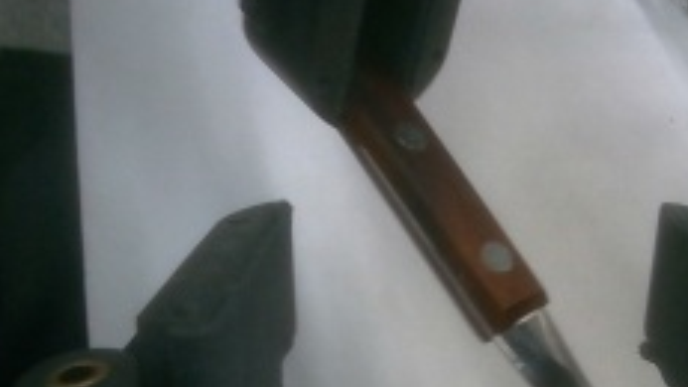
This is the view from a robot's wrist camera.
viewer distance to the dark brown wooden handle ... 4 in
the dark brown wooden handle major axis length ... 2 in
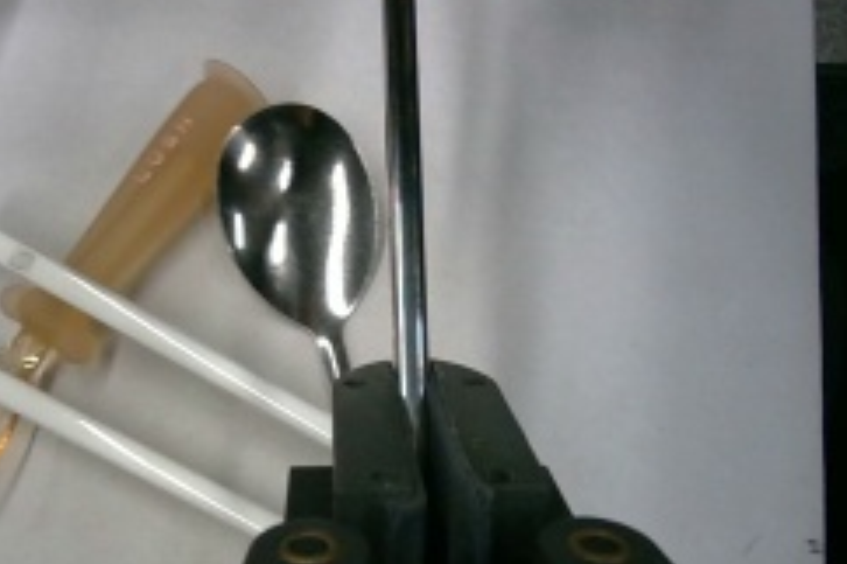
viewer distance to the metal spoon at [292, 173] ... 7 in
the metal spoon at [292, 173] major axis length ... 2 in
